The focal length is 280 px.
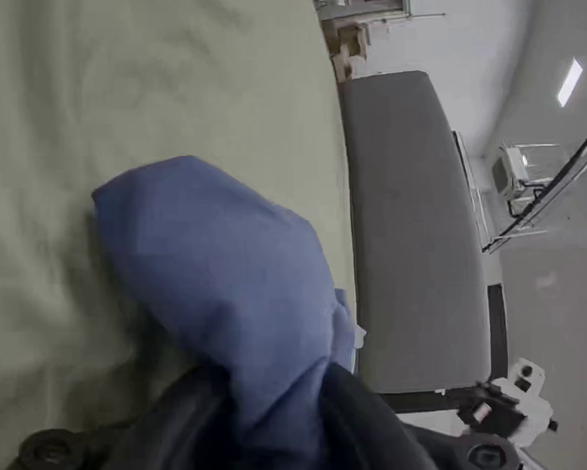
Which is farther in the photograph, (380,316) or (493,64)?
(493,64)

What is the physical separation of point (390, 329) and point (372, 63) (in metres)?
7.267

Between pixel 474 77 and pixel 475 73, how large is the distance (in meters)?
0.172

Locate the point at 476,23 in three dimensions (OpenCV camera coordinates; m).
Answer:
(4.421, -4.845, 4.555)

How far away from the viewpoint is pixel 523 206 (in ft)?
15.903

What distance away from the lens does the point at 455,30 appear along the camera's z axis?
16.017 feet

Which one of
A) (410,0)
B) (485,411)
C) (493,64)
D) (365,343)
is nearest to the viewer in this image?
(485,411)

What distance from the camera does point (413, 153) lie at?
112.2 cm

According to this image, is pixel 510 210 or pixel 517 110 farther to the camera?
pixel 517 110

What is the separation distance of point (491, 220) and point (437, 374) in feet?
32.247

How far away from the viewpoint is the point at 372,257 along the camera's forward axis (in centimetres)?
105.4

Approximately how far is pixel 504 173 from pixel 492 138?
549.2 centimetres

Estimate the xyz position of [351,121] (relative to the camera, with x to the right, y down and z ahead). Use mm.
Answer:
(279, -536, 1264)

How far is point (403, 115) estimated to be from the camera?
3.928 ft

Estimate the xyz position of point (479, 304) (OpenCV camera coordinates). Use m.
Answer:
(0.679, 0.258, 0.882)

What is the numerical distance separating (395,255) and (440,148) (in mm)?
518

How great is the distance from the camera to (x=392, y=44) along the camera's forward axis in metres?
5.611

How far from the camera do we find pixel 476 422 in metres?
0.248

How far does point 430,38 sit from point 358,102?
6412mm

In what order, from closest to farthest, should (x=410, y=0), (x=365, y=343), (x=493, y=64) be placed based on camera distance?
(x=365, y=343) → (x=410, y=0) → (x=493, y=64)

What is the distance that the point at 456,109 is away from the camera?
753.9cm

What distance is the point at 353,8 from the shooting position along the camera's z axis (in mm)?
5020

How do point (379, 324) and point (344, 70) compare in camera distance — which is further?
point (344, 70)
